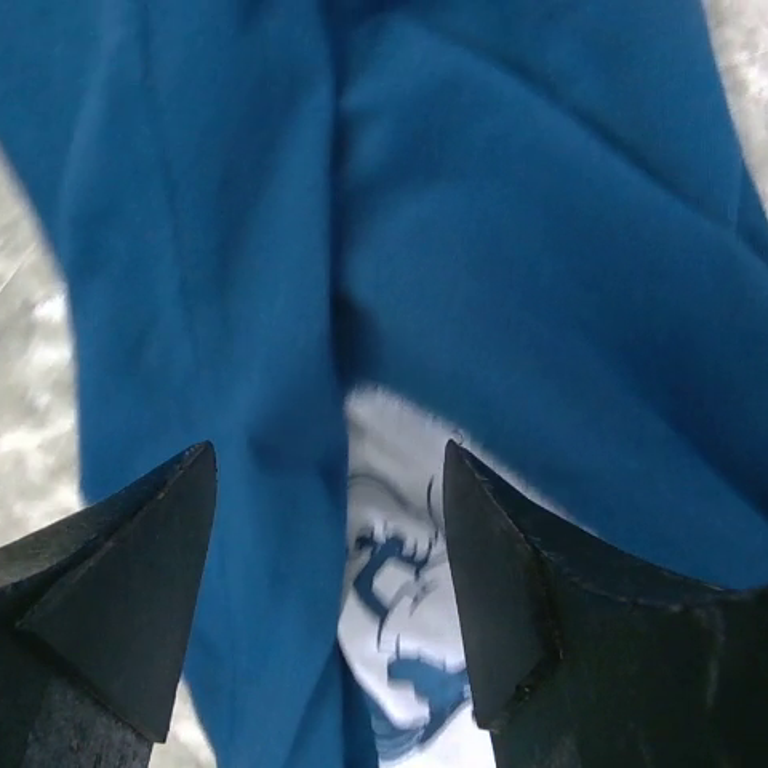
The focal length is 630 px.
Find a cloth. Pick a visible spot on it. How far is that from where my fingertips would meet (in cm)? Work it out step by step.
Where the fingertips would meet: pixel (325, 459), depth ≈ 14.9 cm
Cloth: pixel (484, 208), depth ≈ 14.9 cm
Ahead = object depth - fingertip depth = 14.9 - 14.9 = 0.0 cm
Right of the fingertips ≈ 3.8 cm
Down from the fingertips ≈ -5.9 cm
Distance = √(ahead² + right² + down²) = √(0.0² + 3.8² + (-5.9)²) = 7.0 cm
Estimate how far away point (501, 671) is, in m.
0.09
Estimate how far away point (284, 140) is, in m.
0.15
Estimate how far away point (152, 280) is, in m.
0.17
